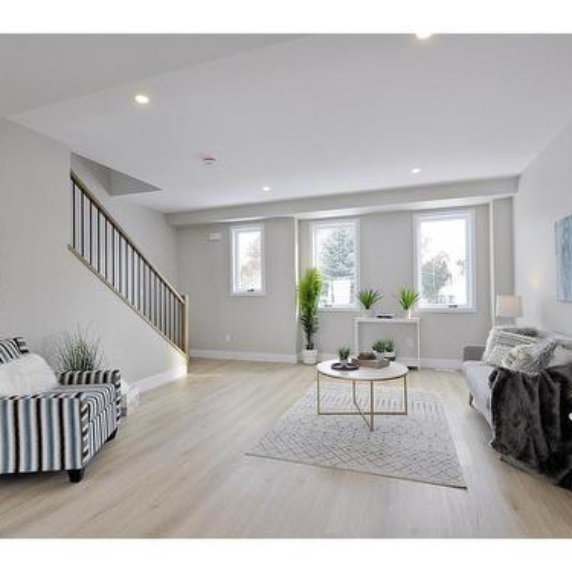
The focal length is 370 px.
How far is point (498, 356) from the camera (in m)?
3.658
